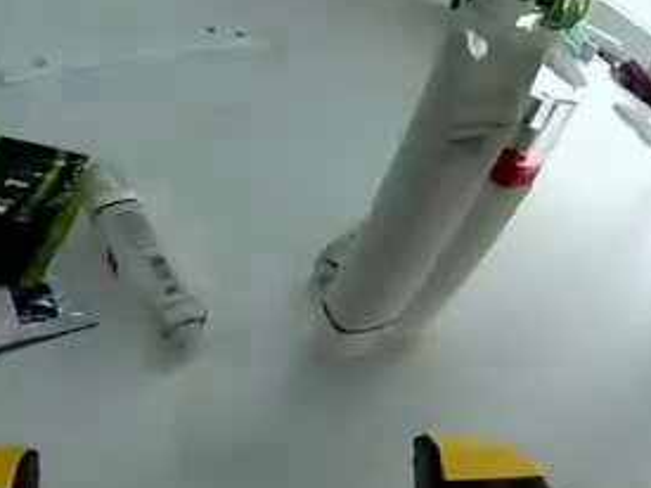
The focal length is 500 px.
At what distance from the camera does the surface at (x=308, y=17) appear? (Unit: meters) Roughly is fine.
Its depth is about 0.62 m.
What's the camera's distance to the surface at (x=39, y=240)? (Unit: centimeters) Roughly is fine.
Estimated at 25 cm.
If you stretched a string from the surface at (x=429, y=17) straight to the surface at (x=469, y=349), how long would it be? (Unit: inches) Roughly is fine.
28 in or so.
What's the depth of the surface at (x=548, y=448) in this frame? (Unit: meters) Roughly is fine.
Somewhere near 0.27 m.
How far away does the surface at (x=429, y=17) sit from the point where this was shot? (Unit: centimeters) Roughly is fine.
I'd estimate 82 cm.
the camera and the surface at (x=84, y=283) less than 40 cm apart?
Yes.
